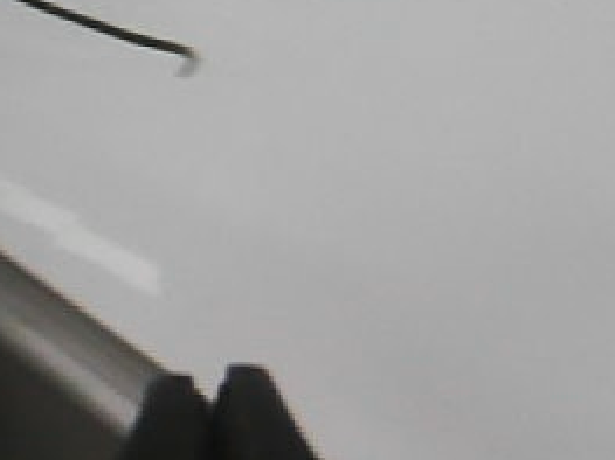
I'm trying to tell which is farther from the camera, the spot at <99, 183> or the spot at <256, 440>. The spot at <99, 183>
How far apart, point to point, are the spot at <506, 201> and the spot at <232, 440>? 0.183 metres
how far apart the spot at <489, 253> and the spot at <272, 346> 0.056 metres
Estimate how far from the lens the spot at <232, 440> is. 0.096 metres
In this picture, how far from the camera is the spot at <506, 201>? 0.270 metres
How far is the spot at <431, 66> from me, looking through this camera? 0.282 metres
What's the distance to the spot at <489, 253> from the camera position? 0.269 metres
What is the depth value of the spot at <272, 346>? 0.280 metres
